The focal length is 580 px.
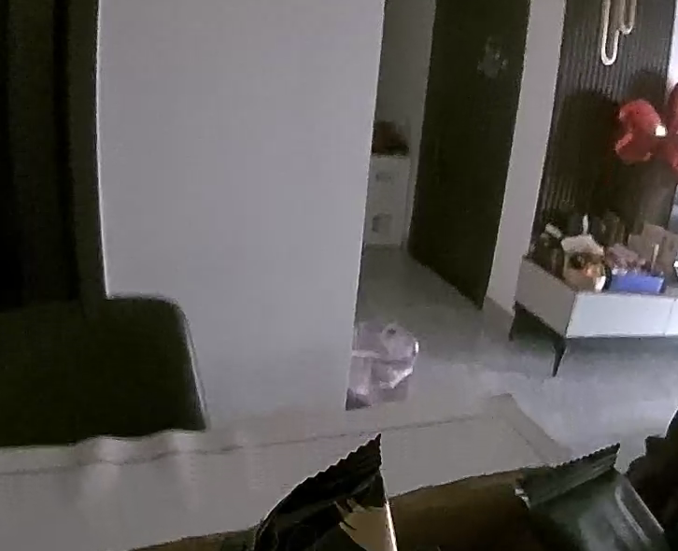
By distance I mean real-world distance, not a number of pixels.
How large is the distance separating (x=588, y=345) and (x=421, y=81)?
73.79 inches

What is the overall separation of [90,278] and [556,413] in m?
1.63

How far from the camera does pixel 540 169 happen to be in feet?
7.78

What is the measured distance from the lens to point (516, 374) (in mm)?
2240

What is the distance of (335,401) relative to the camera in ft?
4.98

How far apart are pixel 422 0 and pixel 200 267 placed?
2753mm

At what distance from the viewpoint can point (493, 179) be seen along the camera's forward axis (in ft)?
8.96

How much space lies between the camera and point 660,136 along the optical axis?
2.25 m

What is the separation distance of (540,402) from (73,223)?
5.596ft

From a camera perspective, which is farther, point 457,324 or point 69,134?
point 457,324

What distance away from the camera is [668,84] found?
2332 mm

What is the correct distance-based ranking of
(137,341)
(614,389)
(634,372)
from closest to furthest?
(137,341) < (614,389) < (634,372)

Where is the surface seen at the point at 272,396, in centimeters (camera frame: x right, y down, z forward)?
(-17.1, 30.7, 144.0)

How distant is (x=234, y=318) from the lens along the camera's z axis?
1328 mm

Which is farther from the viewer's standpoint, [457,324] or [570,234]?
[457,324]

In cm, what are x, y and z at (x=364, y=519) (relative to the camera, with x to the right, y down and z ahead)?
(0.5, 5.0, 11.0)

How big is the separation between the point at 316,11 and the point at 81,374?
36.74 inches

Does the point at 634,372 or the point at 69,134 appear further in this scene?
the point at 634,372

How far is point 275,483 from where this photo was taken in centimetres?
45.9

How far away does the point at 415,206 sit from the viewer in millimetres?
3515

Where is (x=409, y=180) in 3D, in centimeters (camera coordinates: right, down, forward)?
(42.4, -58.9, 347.9)

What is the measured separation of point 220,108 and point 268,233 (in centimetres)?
30.2

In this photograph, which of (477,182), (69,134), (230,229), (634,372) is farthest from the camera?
(477,182)
